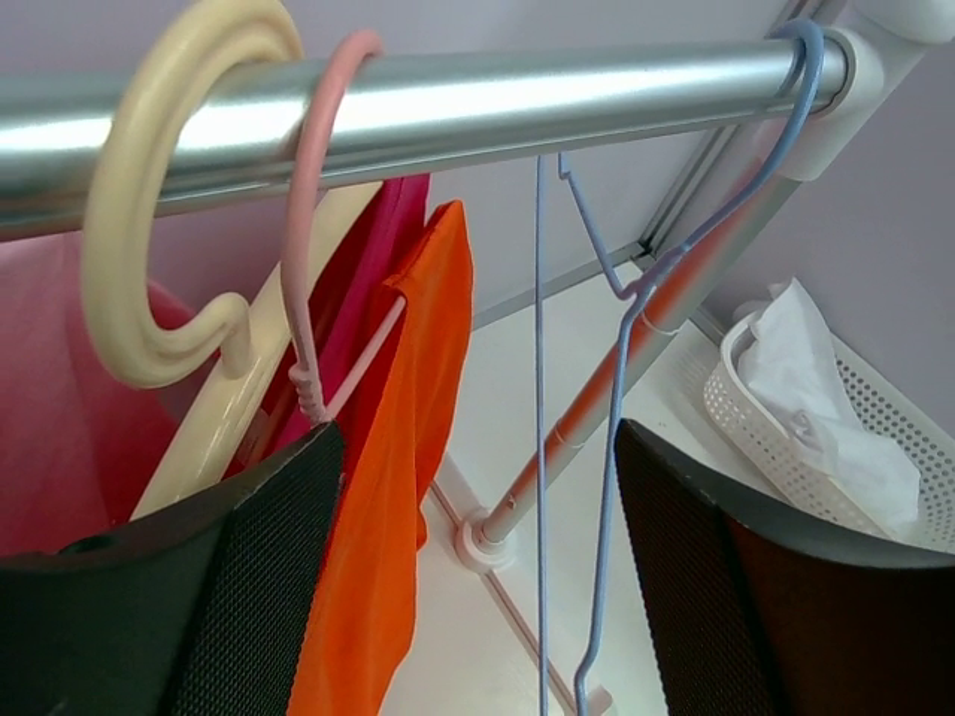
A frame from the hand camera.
To reach the pink t-shirt @ (84, 436) from the image centre, should the gripper move away from or towards the image's right edge?
Away from
To move the pink t-shirt @ (84, 436) toward the frame edge it is already nearest, should the wrist yaw left or right?
Right
